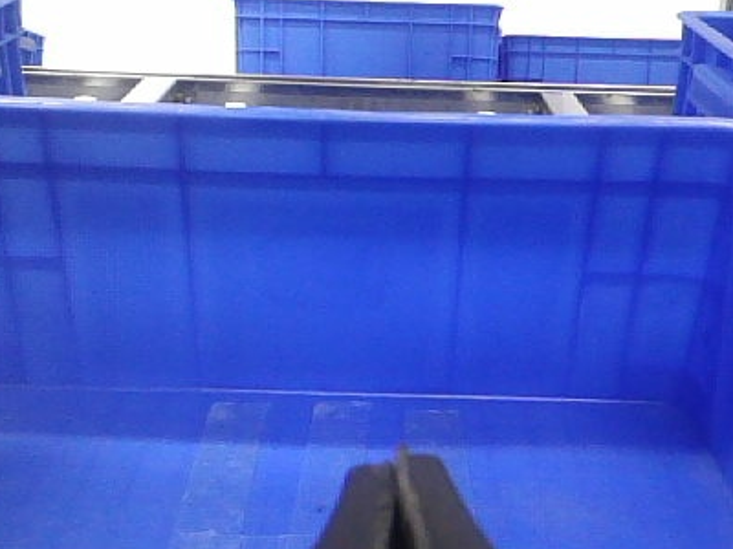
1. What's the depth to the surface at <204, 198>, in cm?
44.6 centimetres
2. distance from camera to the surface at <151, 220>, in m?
0.452 metres
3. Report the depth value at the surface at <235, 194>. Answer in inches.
17.5 inches
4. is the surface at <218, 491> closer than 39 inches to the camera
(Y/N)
Y
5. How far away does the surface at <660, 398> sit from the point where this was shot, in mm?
500 millimetres
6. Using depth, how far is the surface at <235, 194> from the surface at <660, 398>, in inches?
10.2 inches
